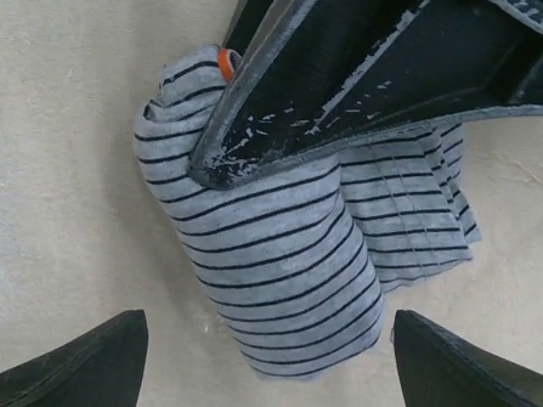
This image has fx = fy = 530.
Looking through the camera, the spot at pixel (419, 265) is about 0.178 meters away.
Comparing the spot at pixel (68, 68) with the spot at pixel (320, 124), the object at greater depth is the spot at pixel (68, 68).
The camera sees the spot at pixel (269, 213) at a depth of 0.147 meters.
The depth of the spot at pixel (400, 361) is 0.144 meters.
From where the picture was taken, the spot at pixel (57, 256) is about 0.174 meters away.
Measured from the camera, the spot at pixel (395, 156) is 0.173 meters away.
